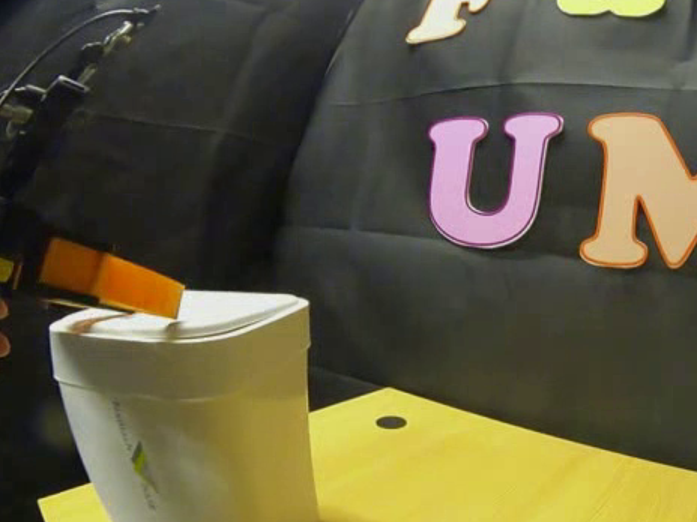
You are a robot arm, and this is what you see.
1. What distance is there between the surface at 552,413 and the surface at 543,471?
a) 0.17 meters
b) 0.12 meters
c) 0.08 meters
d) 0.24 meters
d
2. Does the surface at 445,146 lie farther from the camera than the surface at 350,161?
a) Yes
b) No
b
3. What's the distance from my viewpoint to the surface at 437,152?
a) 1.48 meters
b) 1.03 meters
b
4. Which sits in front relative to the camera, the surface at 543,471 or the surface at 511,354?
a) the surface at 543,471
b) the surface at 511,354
a
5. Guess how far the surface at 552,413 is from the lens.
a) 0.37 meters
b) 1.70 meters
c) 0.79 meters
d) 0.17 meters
c
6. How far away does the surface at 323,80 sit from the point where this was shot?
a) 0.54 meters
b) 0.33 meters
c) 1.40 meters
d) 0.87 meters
c
